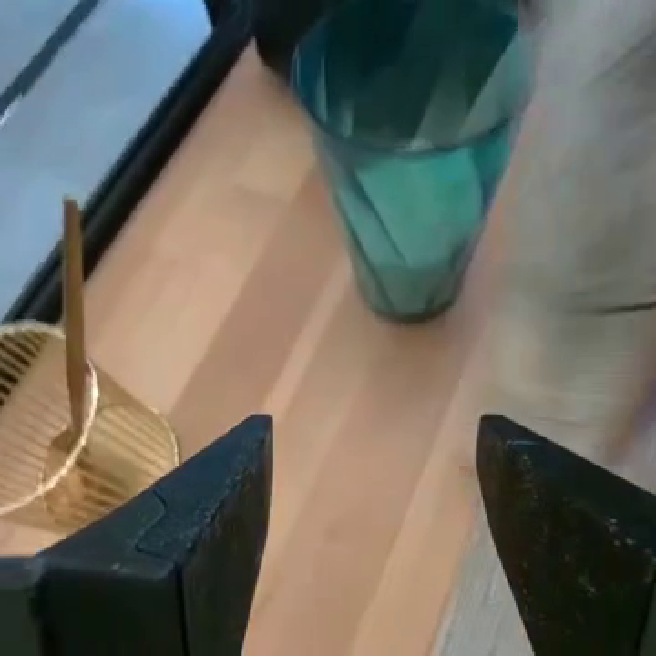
<question>Which direction, right or left, gets the green cup @ 414,164 over to the gold spoon @ 71,299?
1) left 2) right</question>
<answer>1) left</answer>
<question>in the photo, does the green cup @ 414,164 have to go down or up to get to the gold spoon @ 71,299?
1) up 2) down</question>
<answer>2) down</answer>
<question>Would the fingertips undershoot the level of the green cup @ 414,164 were the gripper moved 0.3 m forward along its axis?
1) Yes 2) No</question>
<answer>2) No</answer>
